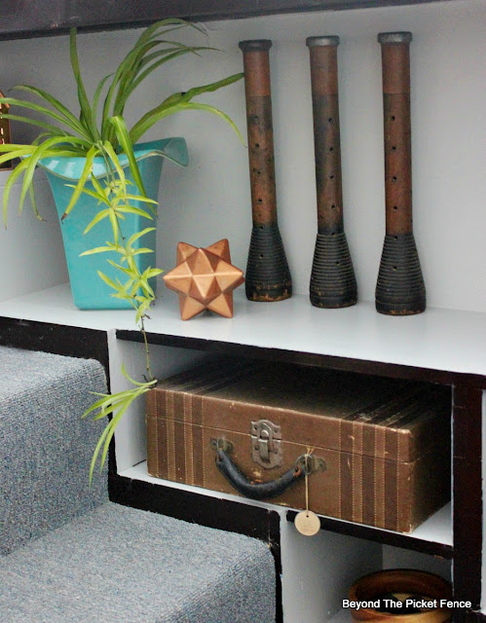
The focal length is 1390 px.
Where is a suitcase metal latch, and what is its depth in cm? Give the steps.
Pixel: (266, 444)
Edges: (262, 420), (270, 468)
Size in pixels = √((270 - 262)² + (468 - 420)²) = 49 px
True size ≈ 5.6 cm
Distance from the camera = focal length × true size / size in pixels = 1390 × 5.6 / 49 = 158.9 cm
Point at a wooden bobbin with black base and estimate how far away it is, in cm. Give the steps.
Pixel: (398, 186)
Edges: (394, 32), (400, 314)
Size in pixels = √((400 - 394)² + (314 - 32)²) = 282 px
True size ≈ 33.5 cm
Distance from the camera = focal length × true size / size in pixels = 1390 × 33.5 / 282 = 165.1 cm
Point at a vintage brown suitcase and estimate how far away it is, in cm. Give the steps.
Pixel: (299, 421)
Edges: (147, 416), (448, 459)
Size in pixels = √((448 - 147)² + (459 - 416)²) = 304 px
True size ≈ 34.3 cm
Distance from the camera = focal length × true size / size in pixels = 1390 × 34.3 / 304 = 156.8 cm
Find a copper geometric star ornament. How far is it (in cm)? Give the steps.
Pixel: (205, 279)
Edges: (203, 248), (205, 309)
Size in pixels = √((205 - 203)² + (309 - 248)²) = 61 px
True size ≈ 7.2 cm
Distance from the camera = focal length × true size / size in pixels = 1390 × 7.2 / 61 = 164.1 cm
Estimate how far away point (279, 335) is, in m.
1.597
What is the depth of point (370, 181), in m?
1.720
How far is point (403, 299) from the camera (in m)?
1.657
